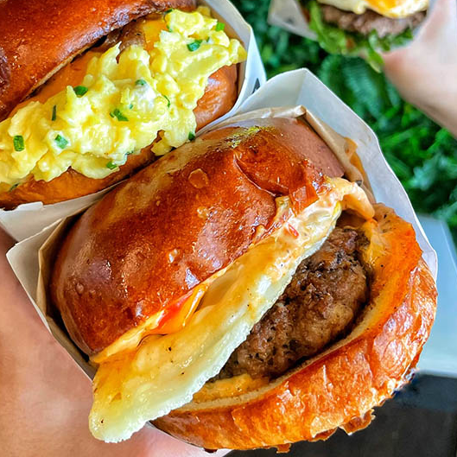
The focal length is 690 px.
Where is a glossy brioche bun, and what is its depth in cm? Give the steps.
Position in the image: (180, 225)
Endpoints: (60, 310), (312, 131)
Size in pixels = sqrt((312 - 60)^2 + (310 - 131)^2) = 309 px
Physical size ≈ 8.4 cm
Depth = focal length * physical size / size in pixels = 690 * 8.4 / 309 = 18.8 cm
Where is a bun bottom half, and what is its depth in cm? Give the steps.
Position in the image: (338, 364)
Endpoints: (206, 447), (431, 276)
Size in pixels = sqrt((431 - 206)^2 + (447 - 276)^2) = 283 px
Physical size ≈ 7.5 cm
Depth = focal length * physical size / size in pixels = 690 * 7.5 / 283 = 18.3 cm
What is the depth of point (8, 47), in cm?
20.0
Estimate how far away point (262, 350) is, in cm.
19.4
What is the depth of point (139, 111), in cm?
19.9
